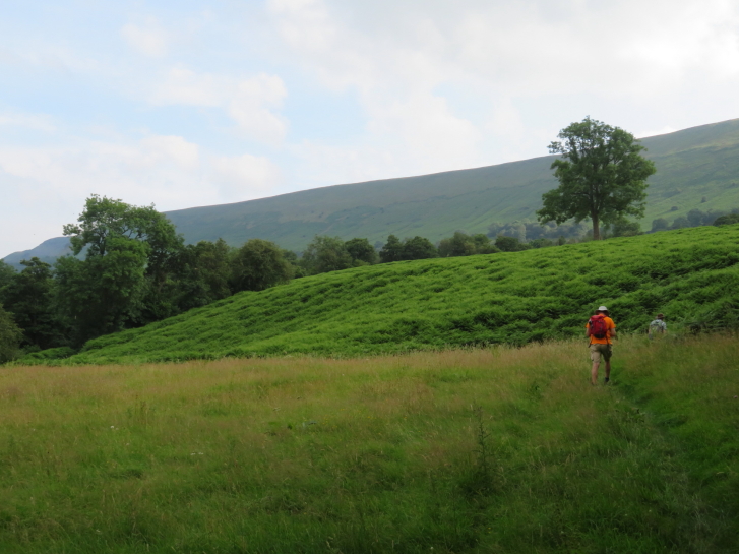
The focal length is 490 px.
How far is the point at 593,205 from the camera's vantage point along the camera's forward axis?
2124 inches

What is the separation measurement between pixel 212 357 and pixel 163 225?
40.5m

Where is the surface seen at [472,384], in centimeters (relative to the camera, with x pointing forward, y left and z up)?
(1232, -259, -273)

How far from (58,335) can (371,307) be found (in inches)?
2248

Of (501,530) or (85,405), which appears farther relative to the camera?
(85,405)

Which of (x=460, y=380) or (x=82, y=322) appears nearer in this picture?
(x=460, y=380)

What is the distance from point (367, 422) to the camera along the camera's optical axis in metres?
9.41

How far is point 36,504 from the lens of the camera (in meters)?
6.79

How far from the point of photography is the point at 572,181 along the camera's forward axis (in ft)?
177

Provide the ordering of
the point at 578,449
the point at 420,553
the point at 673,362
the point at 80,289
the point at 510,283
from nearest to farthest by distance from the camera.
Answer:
the point at 420,553 < the point at 578,449 < the point at 673,362 < the point at 510,283 < the point at 80,289

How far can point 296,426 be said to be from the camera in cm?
961

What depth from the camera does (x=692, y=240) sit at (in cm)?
3283

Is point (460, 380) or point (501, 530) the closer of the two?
point (501, 530)

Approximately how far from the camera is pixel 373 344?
27.8m

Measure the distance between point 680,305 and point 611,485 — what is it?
1906 cm

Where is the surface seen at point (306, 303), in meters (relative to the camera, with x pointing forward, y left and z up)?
(44.29, 5.74, -2.42)

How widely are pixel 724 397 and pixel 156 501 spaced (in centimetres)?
921

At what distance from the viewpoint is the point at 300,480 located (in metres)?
7.10

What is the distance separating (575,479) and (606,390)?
16.3 feet

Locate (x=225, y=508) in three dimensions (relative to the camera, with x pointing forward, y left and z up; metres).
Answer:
(6.50, 1.94, -3.11)

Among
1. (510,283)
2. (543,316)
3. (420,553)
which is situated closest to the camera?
(420,553)

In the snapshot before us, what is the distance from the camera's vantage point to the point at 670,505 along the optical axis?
5.73 meters

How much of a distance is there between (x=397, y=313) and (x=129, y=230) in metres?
46.3
